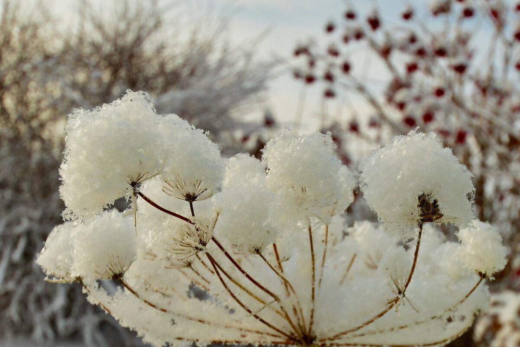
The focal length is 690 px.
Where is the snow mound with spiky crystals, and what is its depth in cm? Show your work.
Pixel: (133, 156)
Edges: (62, 162), (219, 150)
Apparent span = sqrt((219 - 62)^2 + (162 - 150)^2) = 157 px
True span: about 3.6 cm
Distance from the camera = focal length * true span / apparent span = 690 * 3.6 / 157 = 15.8 cm
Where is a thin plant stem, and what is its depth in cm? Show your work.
Pixel: (188, 317)
Edges: (119, 281), (279, 336)
Apparent span = sqrt((279 - 119)^2 + (336 - 281)^2) = 169 px
True span: about 5.0 cm
Distance from the camera = focal length * true span / apparent span = 690 * 5.0 / 169 = 20.4 cm
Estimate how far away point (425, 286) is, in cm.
21.0
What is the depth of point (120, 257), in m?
0.191
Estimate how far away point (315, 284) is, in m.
0.205
